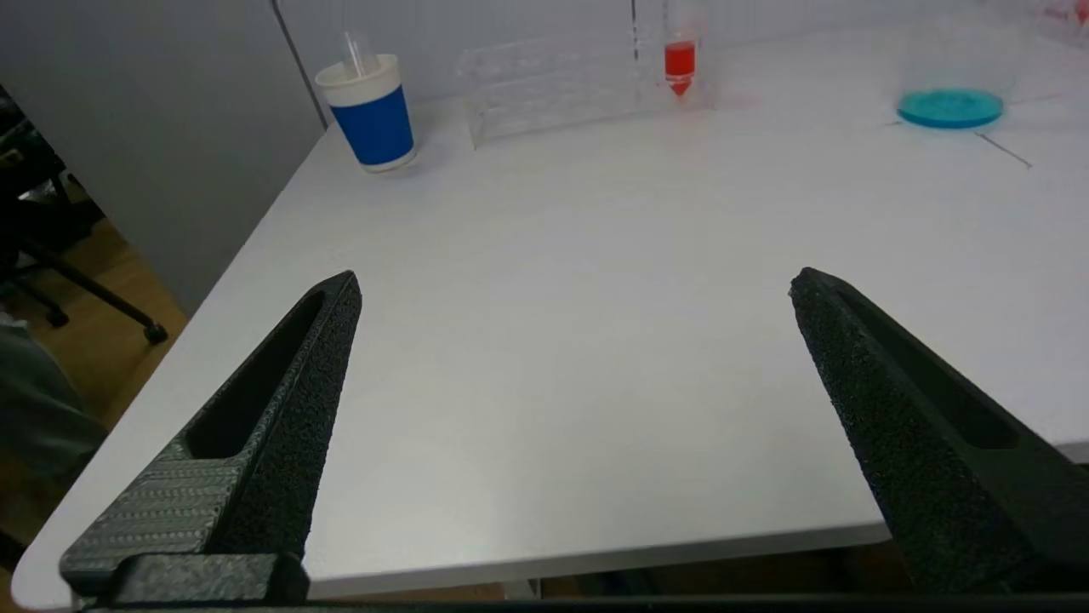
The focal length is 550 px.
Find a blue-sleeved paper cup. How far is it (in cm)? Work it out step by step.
Position in the image: (364, 99)
Opposite edges: (357, 75), (377, 171)
Size in the image = sqrt((377 - 357)^2 + (171 - 75)^2) = 98 px
Actual size ≈ 9.3 cm
Depth = focal length * actual size / size in the image = 550 * 9.3 / 98 = 52.2 cm
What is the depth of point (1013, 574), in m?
0.063
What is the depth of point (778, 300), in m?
0.315
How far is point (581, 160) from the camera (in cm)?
49.5
